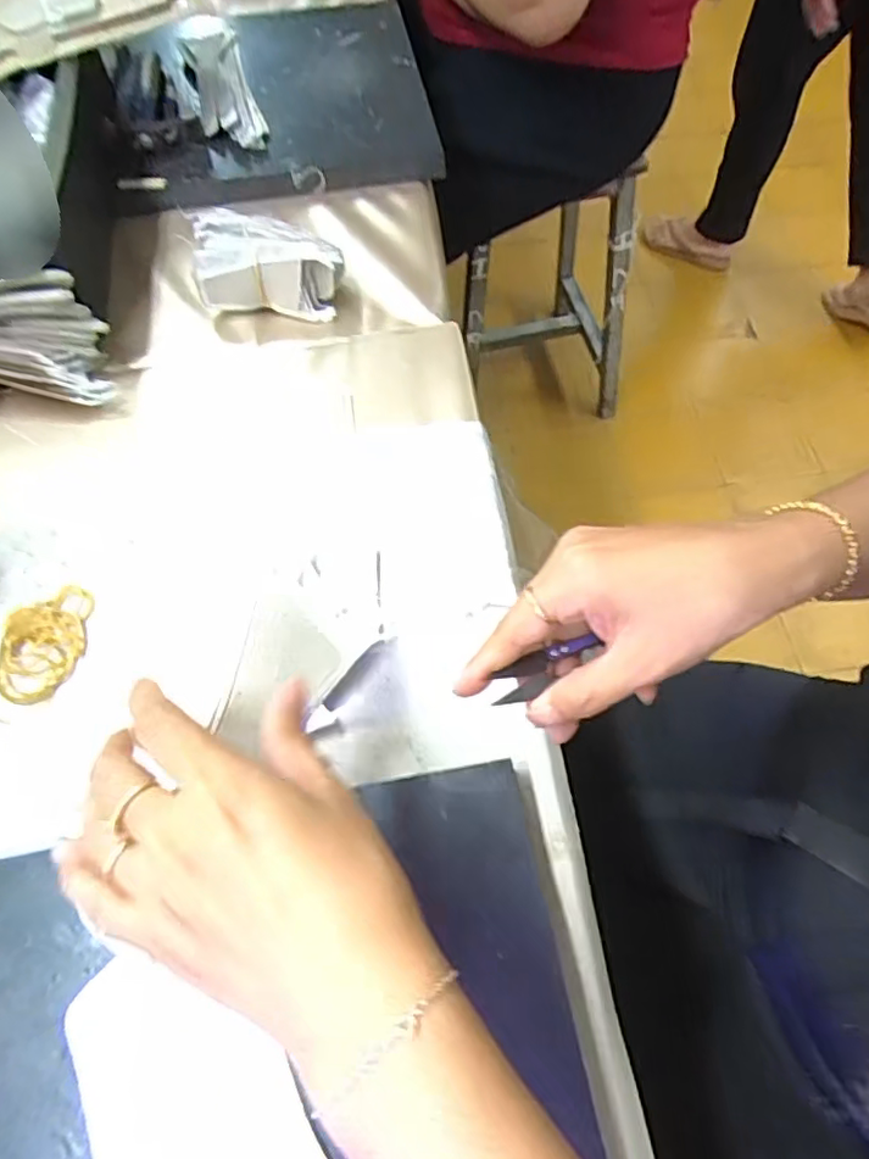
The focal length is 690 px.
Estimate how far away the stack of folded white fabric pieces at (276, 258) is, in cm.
54.9
